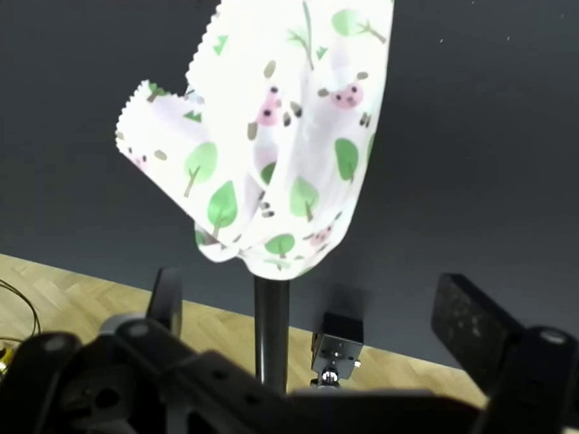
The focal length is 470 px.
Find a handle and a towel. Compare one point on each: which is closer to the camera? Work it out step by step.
Handle: at (270, 333), depth ≈ 27.5 cm
Towel: at (286, 129), depth ≈ 16.0 cm
Depths: 16.0 < 27.5
Closer: towel
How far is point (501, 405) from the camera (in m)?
0.084
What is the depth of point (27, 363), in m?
0.101
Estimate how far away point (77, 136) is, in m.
0.490
